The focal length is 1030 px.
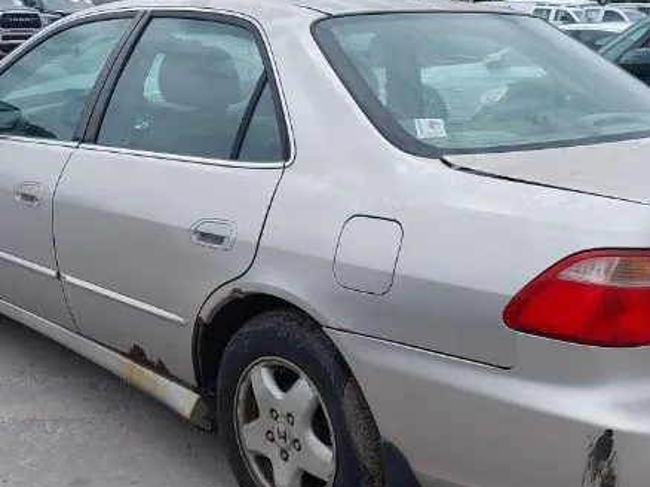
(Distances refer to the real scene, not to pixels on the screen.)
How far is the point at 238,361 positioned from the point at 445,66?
1101mm

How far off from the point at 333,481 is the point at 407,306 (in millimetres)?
624

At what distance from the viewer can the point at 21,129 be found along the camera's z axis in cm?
409

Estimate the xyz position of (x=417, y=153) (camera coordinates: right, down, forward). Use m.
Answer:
(0.24, -0.23, 2.65)

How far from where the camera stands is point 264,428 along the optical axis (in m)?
2.98

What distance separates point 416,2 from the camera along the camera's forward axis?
3.64m

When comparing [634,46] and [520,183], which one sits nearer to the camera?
[520,183]

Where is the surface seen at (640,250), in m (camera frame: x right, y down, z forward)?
(0.68, 0.01, 2.18)

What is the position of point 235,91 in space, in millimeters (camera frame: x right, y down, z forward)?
(-277, -472, 3248)

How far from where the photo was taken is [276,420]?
115 inches

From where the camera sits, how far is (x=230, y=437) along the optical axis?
3.10m

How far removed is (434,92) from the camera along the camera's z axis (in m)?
3.04

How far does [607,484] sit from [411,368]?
0.53 metres

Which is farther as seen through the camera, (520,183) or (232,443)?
(232,443)

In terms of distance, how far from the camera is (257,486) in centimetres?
308

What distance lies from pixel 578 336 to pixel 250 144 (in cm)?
125

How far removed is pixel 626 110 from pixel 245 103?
47.8 inches

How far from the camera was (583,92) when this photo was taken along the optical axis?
331 centimetres

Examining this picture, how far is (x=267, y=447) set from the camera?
2.99 meters

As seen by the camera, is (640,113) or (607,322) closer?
(607,322)

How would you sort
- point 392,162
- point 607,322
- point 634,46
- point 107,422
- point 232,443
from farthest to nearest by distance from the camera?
point 634,46 > point 107,422 > point 232,443 > point 392,162 > point 607,322

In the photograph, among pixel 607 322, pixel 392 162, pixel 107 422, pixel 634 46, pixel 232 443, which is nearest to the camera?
pixel 607 322

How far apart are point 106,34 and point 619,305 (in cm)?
237
